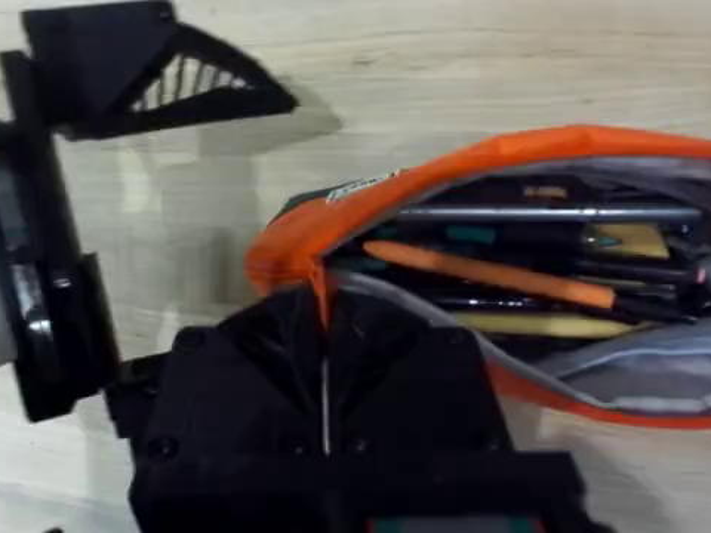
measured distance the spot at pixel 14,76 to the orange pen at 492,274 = 20cm
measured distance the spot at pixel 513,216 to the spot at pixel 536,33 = 11cm
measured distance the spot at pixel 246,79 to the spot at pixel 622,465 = 26cm
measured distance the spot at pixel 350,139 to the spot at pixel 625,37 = 15cm
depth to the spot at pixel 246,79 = 22cm
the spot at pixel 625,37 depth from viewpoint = 28cm
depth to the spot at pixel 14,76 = 16cm
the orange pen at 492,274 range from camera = 25cm
